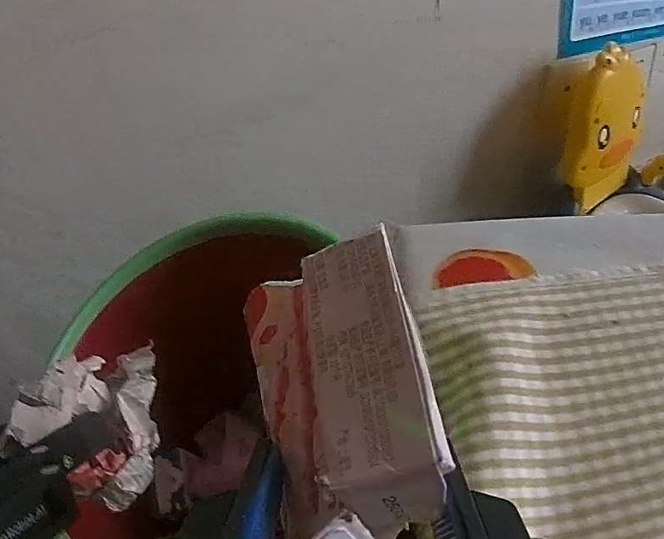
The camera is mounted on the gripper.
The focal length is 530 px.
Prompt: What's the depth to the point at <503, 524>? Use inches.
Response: 3.2

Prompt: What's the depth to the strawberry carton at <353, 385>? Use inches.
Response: 4.4

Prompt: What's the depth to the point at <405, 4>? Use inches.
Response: 19.0

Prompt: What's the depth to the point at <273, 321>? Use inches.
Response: 5.4

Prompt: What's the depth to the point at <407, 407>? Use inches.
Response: 4.1

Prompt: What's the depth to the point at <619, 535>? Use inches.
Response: 8.1

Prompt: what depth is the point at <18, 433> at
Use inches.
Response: 6.9

